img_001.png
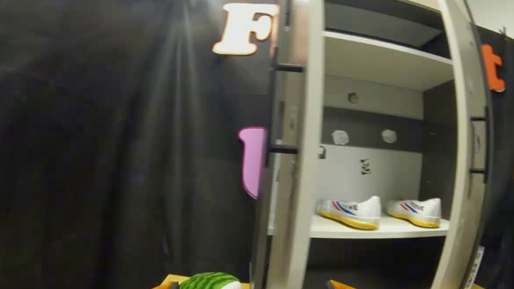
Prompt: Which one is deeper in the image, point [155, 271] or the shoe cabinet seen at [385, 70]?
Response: point [155, 271]

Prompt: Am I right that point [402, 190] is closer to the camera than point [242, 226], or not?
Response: yes

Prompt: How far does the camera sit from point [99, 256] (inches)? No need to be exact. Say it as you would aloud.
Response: twenty-four inches

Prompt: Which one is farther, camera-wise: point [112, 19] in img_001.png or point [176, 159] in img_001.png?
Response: point [176, 159] in img_001.png

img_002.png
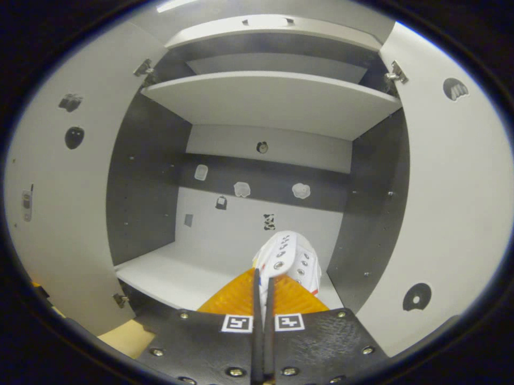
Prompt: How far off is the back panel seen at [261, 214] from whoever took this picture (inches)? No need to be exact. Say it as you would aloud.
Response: eighteen inches

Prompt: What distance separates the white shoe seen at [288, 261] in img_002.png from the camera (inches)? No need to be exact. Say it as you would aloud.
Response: five inches

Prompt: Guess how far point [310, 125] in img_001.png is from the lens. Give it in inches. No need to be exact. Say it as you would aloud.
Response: ten inches

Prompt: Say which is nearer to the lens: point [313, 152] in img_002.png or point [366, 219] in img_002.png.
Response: point [366, 219] in img_002.png

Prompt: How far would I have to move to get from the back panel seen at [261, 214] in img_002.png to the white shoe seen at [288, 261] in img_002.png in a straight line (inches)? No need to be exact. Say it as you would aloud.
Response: thirteen inches

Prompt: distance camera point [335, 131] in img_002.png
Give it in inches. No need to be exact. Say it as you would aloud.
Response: fifteen inches

